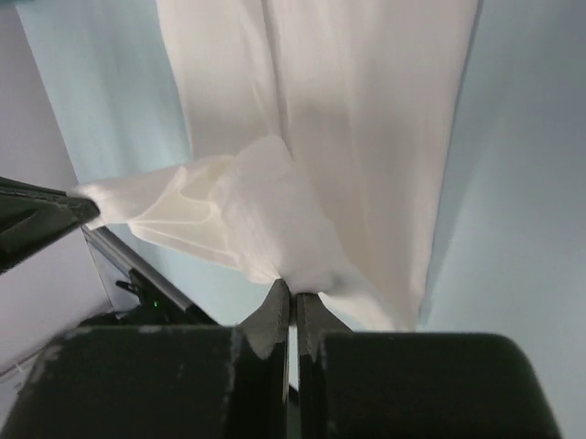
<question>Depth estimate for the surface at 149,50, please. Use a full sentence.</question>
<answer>From where the picture was taken, the surface at 149,50 is about 30.8 centimetres away.</answer>
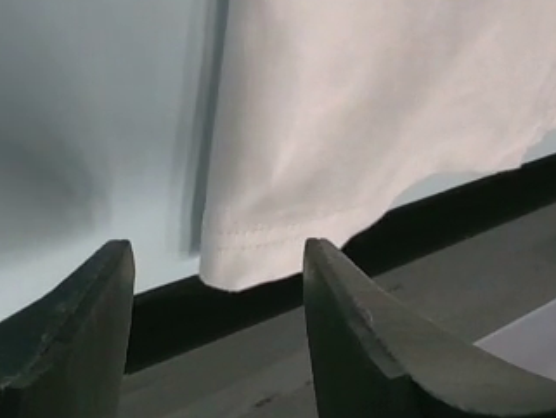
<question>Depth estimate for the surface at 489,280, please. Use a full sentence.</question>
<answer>From where the picture was taken, the surface at 489,280 is about 34.5 centimetres away.</answer>
